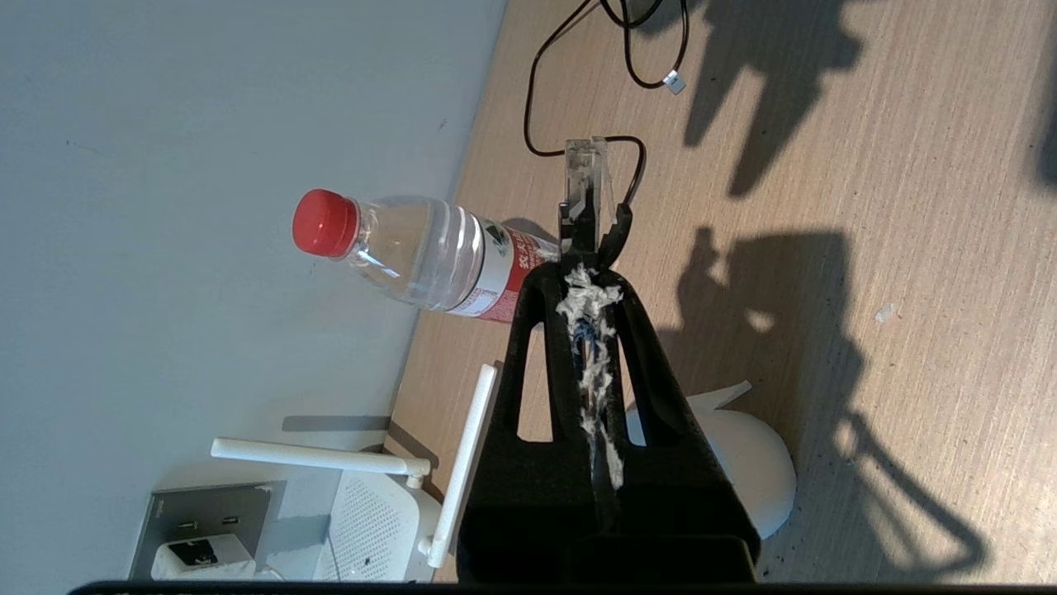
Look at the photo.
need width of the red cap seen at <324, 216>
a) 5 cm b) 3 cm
b
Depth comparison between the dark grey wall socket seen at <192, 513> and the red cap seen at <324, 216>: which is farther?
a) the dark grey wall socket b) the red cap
a
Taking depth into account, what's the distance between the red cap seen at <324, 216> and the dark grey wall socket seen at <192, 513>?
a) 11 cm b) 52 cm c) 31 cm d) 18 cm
c
